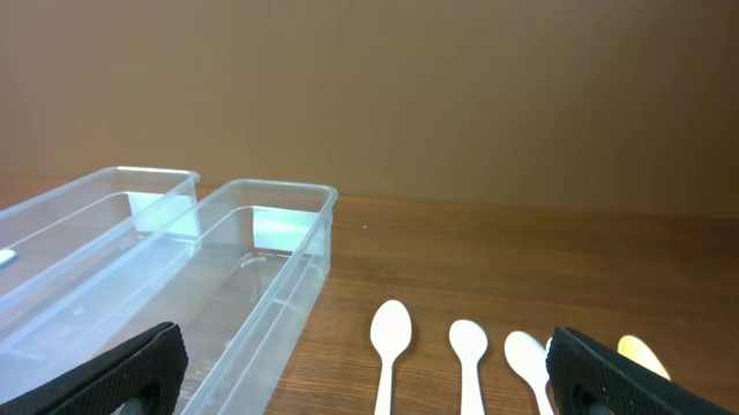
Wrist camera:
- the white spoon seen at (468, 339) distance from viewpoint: 34.1cm
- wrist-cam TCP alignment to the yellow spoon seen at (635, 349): Right: 23.2cm, then down: 17.5cm
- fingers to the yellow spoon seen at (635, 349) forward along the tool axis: 17.0cm
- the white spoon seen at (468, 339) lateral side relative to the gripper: Right
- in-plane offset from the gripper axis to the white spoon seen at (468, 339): Right: 9.2cm, then down: 18.1cm
